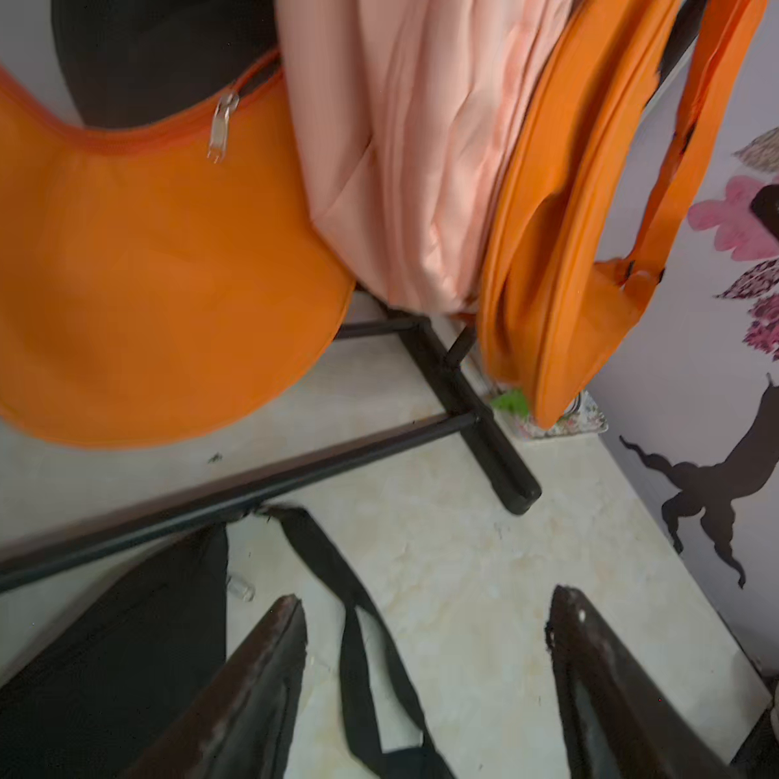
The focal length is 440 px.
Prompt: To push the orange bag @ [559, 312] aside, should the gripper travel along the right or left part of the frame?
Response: right

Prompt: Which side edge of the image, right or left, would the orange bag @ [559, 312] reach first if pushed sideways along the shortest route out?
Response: right

